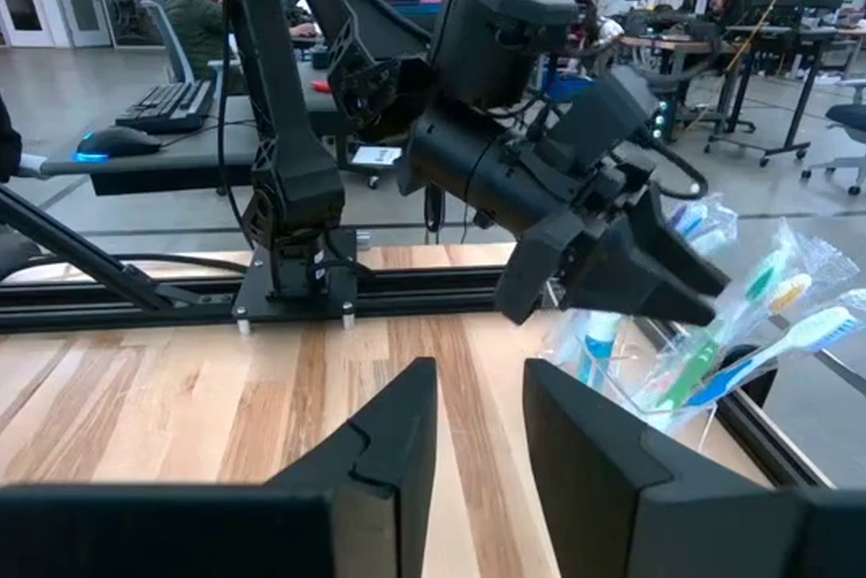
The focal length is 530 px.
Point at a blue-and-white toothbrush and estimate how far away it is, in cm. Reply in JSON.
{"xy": [823, 328], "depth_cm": 27.3}
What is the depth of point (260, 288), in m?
0.57
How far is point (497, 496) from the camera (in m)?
0.37
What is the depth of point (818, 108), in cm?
469.4
